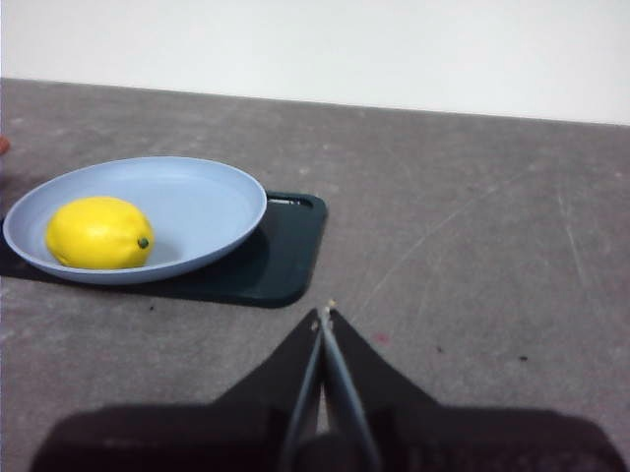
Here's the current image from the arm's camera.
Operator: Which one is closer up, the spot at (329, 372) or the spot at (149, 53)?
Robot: spot at (329, 372)
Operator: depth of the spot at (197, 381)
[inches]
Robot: 10.4
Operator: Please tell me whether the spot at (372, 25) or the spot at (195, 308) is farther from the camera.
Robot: spot at (372, 25)
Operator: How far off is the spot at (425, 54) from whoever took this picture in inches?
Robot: 27.3
